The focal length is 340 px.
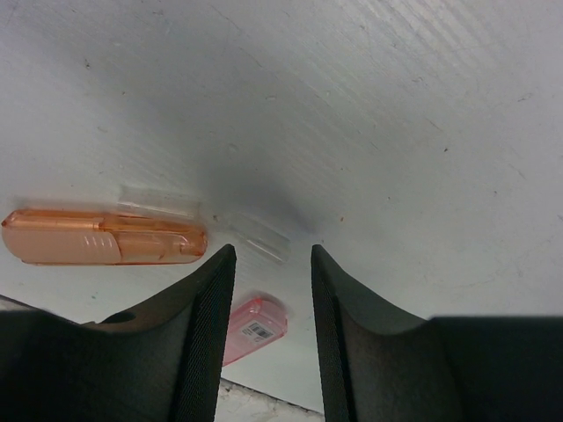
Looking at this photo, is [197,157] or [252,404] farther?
[252,404]

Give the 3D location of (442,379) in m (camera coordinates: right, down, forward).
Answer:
(0.017, 0.018, 0.036)

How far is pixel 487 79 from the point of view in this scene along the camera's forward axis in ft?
0.397

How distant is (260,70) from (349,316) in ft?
0.288

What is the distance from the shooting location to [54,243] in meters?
0.145

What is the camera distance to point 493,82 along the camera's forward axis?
12.1cm

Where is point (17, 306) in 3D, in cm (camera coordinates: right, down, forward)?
(-14.6, 5.0, 18.3)

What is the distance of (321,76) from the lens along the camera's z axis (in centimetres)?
12.0

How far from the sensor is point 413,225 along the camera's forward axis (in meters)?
0.158

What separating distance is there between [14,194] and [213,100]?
0.322 feet

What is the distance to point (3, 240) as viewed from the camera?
144 mm

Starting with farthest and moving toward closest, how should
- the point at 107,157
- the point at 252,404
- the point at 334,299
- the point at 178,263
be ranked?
1. the point at 252,404
2. the point at 178,263
3. the point at 107,157
4. the point at 334,299

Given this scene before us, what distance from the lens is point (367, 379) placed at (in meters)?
0.061

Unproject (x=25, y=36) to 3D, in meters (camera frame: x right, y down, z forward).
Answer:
(-0.086, -0.058, 0.111)

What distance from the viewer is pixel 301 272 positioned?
0.173 meters

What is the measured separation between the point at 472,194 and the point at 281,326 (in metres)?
0.113

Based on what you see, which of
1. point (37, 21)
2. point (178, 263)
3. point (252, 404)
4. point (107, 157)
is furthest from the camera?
point (252, 404)

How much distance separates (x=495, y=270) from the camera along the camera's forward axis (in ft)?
0.574

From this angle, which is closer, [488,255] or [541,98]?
[541,98]

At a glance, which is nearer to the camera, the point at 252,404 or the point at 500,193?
the point at 500,193

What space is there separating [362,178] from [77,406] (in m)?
0.122

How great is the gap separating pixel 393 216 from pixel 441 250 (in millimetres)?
34

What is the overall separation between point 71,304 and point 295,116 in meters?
0.158
